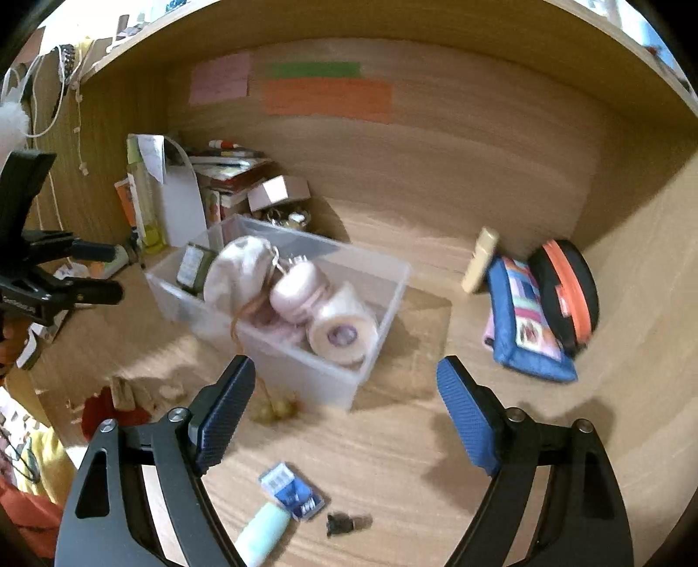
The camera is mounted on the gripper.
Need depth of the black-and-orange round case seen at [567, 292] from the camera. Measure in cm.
21.8cm
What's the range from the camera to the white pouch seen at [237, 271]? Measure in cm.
23.1cm
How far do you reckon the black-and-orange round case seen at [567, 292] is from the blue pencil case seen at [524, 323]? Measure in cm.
6.3cm
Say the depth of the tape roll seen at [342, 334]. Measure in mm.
252mm
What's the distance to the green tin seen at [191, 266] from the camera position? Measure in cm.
26.9cm
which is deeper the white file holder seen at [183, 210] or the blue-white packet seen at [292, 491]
The white file holder
